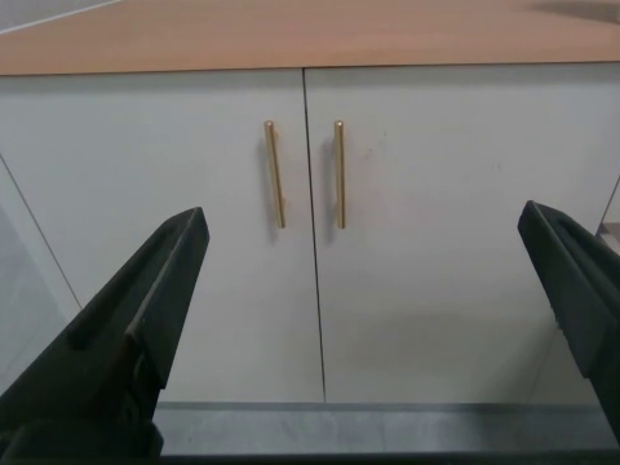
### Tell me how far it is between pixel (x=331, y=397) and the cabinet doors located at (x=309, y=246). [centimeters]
36.1

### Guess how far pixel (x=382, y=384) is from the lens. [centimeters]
73.8

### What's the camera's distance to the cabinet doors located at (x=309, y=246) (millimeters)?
556

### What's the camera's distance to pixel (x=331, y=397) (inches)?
30.4

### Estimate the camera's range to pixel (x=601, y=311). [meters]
0.082

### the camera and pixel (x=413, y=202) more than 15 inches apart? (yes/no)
yes

